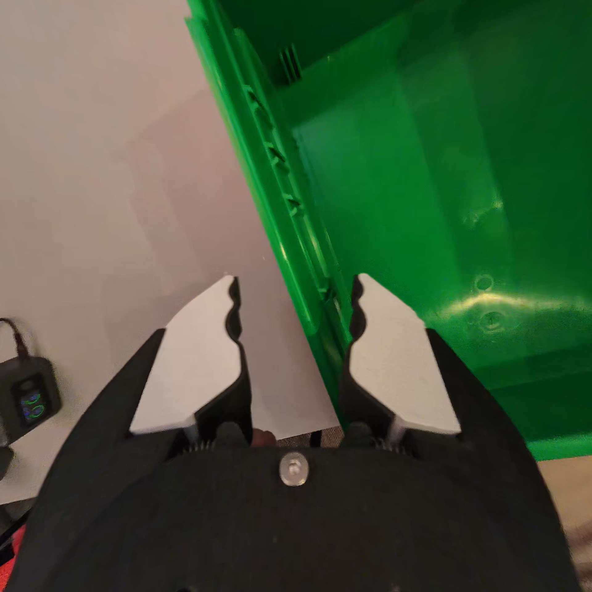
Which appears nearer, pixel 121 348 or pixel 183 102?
pixel 183 102

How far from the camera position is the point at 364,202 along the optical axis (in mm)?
176

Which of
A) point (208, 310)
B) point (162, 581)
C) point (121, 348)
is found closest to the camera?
point (162, 581)

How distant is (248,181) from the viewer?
95 mm

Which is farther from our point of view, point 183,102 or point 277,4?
point 183,102

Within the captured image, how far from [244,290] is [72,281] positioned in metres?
0.181

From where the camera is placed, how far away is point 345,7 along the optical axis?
0.130 meters

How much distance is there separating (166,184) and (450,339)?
0.838 feet

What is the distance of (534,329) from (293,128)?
0.221m

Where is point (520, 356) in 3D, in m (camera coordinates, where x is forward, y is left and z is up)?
(0.184, -0.165, -0.045)

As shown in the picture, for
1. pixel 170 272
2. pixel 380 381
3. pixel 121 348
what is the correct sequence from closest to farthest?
pixel 380 381 < pixel 170 272 < pixel 121 348

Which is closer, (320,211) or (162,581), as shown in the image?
(162,581)

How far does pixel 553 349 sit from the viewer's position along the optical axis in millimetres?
178

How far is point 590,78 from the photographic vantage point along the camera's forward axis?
0.139 meters

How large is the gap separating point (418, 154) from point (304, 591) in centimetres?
20.2

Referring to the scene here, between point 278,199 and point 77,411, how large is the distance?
0.375 m

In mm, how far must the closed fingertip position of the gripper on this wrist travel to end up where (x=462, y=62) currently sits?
161

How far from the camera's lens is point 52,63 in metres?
0.192

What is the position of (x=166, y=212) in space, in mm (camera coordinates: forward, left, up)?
(208, 109, 70)

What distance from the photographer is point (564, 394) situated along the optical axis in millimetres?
168

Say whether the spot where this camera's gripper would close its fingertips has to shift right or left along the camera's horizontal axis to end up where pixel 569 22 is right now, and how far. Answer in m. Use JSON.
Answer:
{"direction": "right", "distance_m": 0.147}

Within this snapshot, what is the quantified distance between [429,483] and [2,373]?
390 millimetres

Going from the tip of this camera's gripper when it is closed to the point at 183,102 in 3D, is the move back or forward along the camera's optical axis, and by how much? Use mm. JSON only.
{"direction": "forward", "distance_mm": 40}

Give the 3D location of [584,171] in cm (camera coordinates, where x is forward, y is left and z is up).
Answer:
(15.0, -17.4, 7.5)

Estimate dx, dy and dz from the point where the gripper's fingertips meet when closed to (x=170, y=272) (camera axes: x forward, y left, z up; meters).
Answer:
(0.080, 0.113, 0.011)

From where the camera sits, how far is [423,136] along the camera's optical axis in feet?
0.524

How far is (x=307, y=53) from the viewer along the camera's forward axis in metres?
0.150
